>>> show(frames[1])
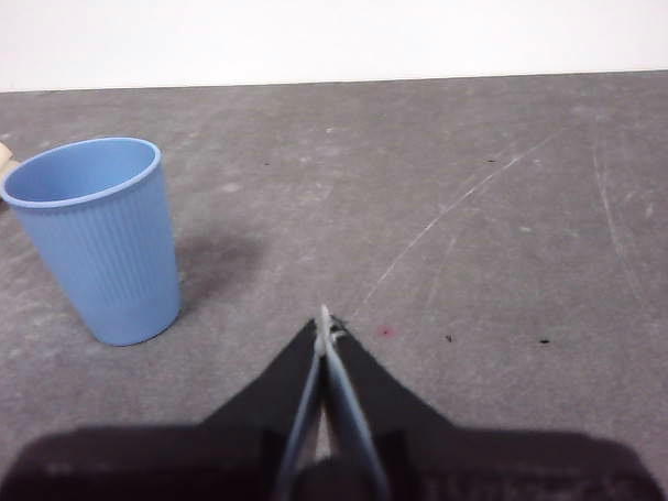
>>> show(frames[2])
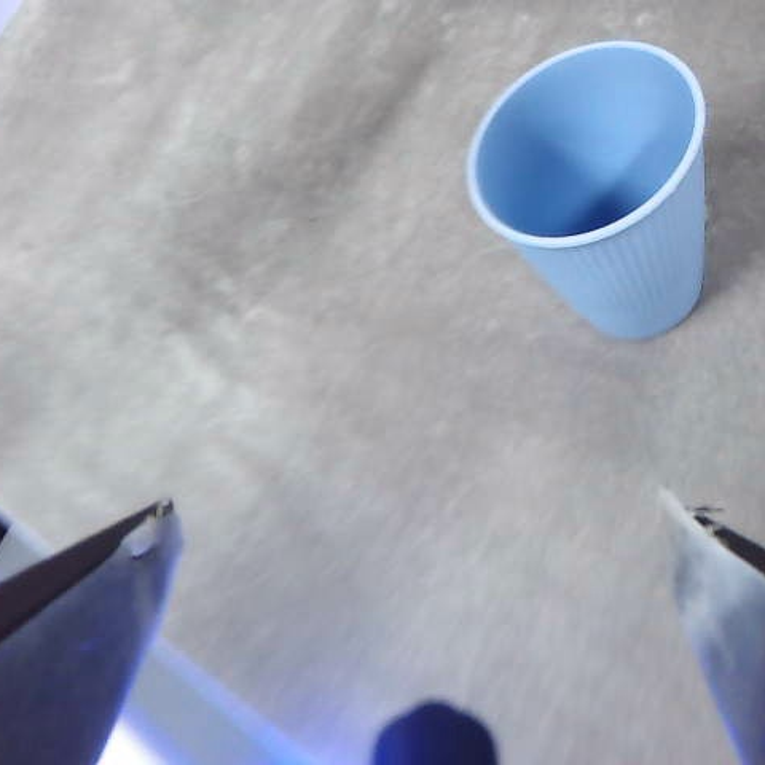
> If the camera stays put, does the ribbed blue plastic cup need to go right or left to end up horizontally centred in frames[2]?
left
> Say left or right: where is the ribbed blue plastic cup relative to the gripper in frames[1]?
left
